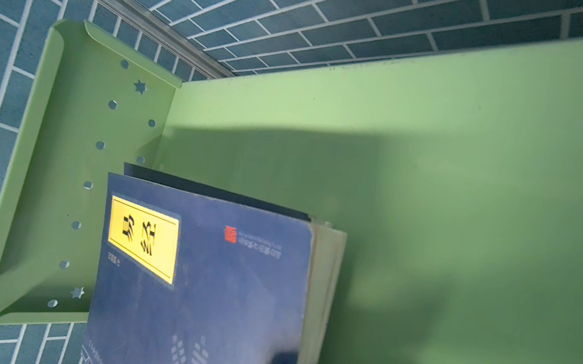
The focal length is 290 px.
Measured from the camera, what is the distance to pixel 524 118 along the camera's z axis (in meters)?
0.088

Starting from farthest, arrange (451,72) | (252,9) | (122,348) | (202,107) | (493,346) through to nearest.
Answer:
(252,9) > (202,107) > (122,348) > (451,72) > (493,346)

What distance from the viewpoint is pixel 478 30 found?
1.160 ft

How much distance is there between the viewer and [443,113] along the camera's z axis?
102 mm

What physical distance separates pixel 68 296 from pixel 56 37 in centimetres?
17.5

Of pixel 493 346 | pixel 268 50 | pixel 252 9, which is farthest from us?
pixel 268 50

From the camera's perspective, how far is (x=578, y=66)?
0.084 metres

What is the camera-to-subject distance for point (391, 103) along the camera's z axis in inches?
4.56

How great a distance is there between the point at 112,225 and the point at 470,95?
7.73 inches

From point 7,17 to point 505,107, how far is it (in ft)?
2.254

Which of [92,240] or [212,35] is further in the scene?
[212,35]

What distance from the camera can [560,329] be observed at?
69 millimetres

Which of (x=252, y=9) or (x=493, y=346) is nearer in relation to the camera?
(x=493, y=346)

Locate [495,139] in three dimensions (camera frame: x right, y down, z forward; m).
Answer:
(0.060, -0.011, 0.090)

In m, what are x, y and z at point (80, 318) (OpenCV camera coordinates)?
(-0.169, 0.102, 0.212)

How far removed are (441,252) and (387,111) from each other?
0.175 ft

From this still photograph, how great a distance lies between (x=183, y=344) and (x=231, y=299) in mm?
38

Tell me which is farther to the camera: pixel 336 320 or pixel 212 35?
pixel 212 35

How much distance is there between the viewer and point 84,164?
21.3cm

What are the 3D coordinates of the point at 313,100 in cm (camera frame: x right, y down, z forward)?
(1.0, -3.5, 14.3)

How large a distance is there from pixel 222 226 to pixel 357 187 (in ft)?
0.179

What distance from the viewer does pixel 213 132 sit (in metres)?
0.198

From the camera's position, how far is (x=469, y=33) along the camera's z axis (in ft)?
1.188
